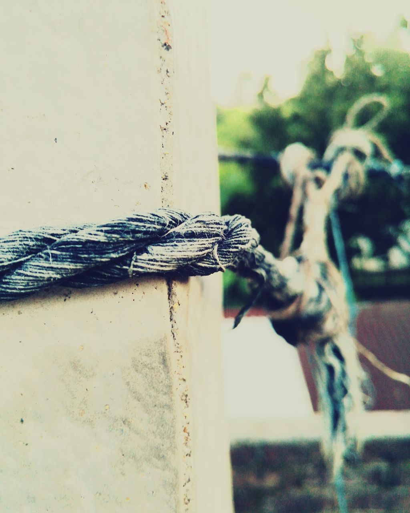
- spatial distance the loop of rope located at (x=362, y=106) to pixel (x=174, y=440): 23.6 centimeters
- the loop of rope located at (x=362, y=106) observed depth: 34.8 centimeters
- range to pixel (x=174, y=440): 18.3 centimeters
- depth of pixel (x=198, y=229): 18.7 centimeters
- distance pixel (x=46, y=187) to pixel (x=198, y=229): 4.7 centimeters
